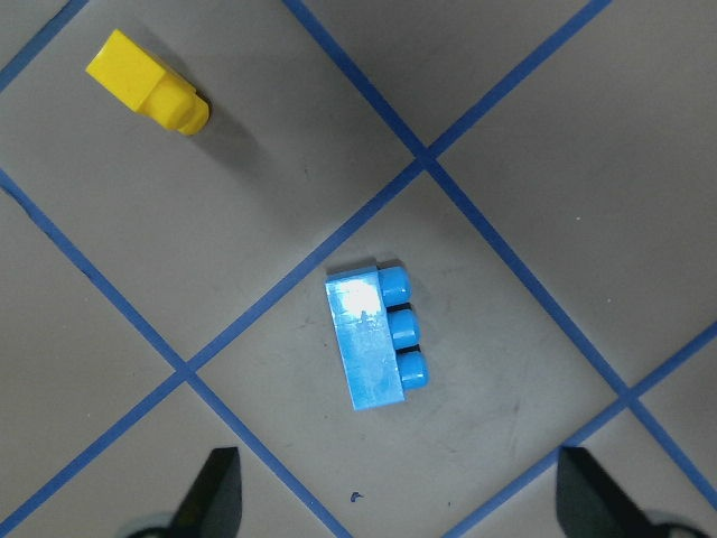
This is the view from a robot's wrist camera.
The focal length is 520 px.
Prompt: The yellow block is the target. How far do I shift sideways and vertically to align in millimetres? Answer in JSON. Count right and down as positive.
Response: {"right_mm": -147, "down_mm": -154}

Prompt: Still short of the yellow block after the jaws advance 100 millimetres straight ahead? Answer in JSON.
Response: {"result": true}

